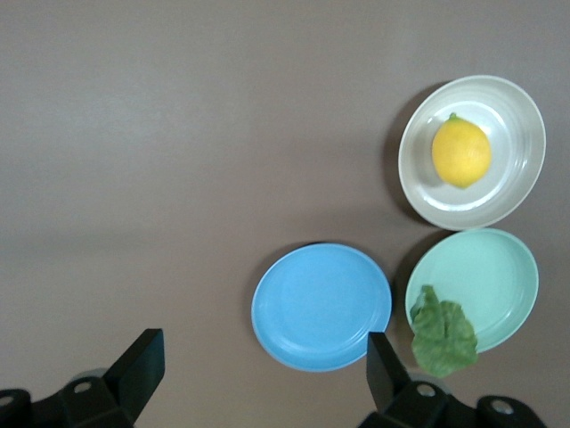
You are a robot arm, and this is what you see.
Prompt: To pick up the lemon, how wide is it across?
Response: 7.0cm

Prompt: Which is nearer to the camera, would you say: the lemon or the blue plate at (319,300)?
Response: The lemon

